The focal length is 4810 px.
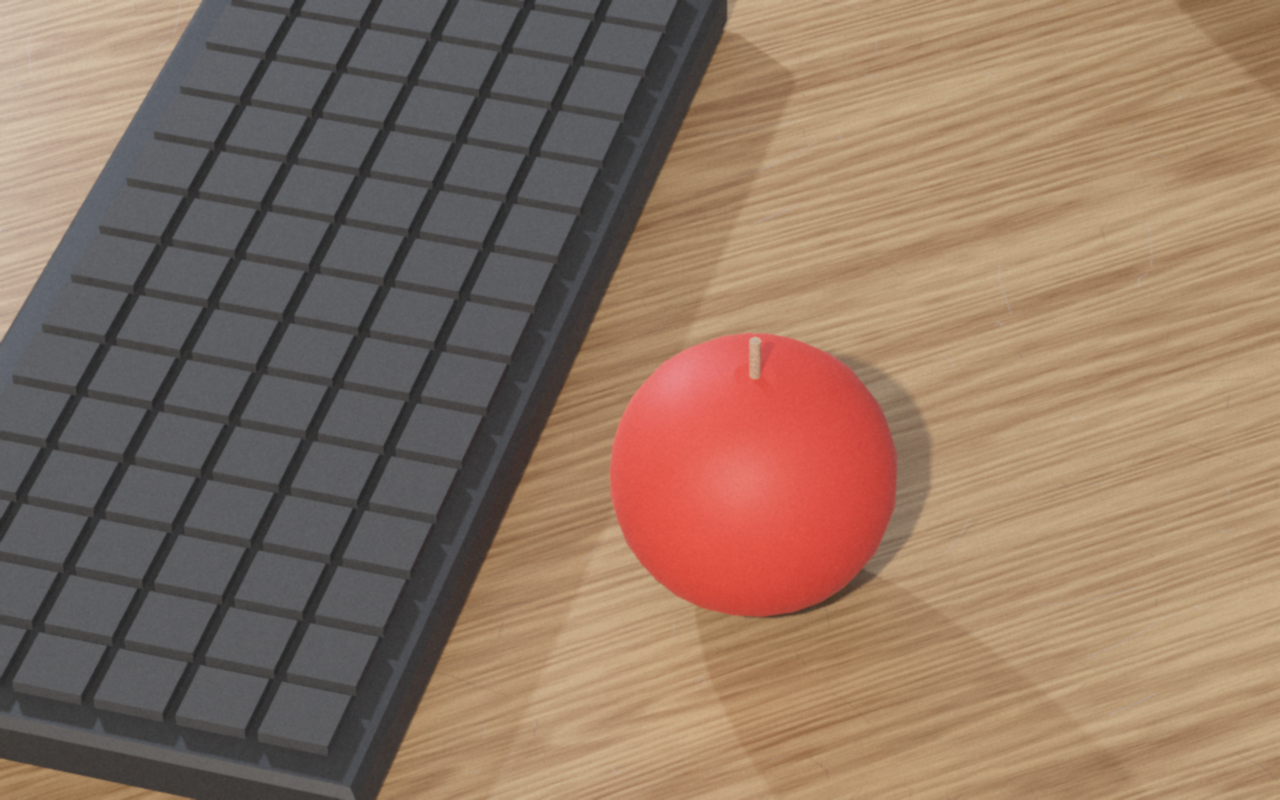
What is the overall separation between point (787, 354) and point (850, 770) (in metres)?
0.09

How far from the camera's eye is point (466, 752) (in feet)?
3.48

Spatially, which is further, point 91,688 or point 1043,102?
point 1043,102

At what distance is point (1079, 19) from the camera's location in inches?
49.54

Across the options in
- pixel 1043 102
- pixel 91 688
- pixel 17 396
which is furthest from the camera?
pixel 1043 102

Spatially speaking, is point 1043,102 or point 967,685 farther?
point 1043,102

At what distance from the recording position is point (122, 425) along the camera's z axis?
1117 millimetres

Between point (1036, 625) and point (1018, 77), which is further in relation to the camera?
point (1018, 77)

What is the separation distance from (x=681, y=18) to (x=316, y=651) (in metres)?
0.25

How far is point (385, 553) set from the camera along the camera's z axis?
1085 millimetres

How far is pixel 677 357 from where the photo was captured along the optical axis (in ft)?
3.54

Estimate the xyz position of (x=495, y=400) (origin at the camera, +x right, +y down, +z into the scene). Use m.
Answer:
(-0.034, 0.000, 1.127)

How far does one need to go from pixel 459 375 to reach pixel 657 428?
0.08 metres

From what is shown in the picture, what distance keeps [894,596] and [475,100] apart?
0.19 m

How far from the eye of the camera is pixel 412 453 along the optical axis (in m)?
1.11

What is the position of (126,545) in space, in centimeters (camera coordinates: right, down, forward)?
(-11.6, 3.3, 108.7)

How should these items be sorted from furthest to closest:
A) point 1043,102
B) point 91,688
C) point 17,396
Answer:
point 1043,102
point 17,396
point 91,688

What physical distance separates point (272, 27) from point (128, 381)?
0.14 meters

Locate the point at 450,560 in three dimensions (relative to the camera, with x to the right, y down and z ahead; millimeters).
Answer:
(-43, 36, 1087)

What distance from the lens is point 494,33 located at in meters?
1.23

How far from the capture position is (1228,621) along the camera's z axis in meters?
1.09

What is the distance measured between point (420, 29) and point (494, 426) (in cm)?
15.0

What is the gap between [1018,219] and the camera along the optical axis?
119.7 centimetres
